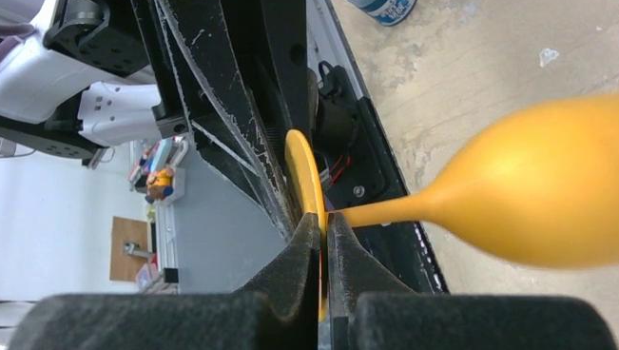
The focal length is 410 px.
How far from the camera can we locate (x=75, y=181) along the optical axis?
2626 millimetres

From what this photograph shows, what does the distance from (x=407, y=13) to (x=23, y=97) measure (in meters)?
0.41

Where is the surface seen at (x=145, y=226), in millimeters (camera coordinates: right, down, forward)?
(-1066, 338, 2726)

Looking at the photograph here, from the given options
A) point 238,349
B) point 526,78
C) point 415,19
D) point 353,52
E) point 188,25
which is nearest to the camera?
point 238,349

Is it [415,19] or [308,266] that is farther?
[415,19]

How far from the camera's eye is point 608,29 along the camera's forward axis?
1.054ft

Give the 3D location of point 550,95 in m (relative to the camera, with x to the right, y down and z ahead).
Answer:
(0.208, -0.069, 0.346)

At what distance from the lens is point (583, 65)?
0.33 meters

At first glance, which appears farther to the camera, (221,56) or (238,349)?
(221,56)

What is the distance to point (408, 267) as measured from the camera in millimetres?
415

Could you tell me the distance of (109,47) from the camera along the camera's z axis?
0.891 ft

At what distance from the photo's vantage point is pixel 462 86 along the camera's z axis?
41.5 centimetres

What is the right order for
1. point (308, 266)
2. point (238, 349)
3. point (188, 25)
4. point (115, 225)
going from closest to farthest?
point (238, 349), point (308, 266), point (188, 25), point (115, 225)

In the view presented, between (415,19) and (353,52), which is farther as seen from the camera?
(353,52)

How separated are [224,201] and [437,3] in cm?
45.3

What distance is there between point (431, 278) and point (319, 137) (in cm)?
19.3

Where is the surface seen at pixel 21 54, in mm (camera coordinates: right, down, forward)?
(-224, -94, 329)

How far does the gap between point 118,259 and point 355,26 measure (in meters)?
2.37

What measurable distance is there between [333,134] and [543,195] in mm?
335

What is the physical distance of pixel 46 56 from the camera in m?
0.31

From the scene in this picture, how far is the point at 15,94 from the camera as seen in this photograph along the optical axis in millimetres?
373

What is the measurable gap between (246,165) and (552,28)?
1.057 ft

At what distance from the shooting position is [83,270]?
233.1 centimetres
